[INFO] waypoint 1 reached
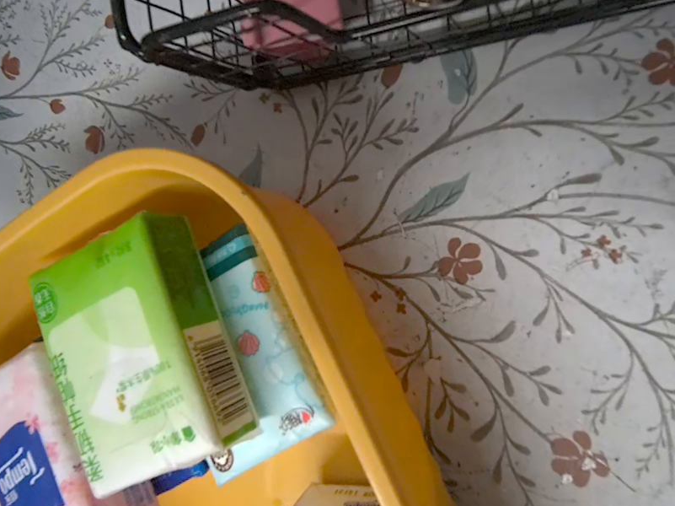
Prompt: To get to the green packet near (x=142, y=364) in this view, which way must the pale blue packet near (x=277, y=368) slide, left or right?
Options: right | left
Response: left

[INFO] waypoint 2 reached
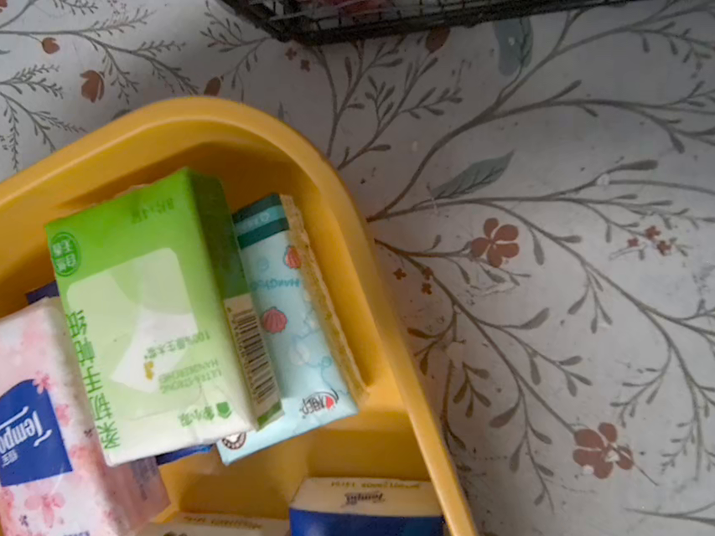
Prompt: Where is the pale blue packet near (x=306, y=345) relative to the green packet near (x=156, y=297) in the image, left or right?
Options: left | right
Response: right

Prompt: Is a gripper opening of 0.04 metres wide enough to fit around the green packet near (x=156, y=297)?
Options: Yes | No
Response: No

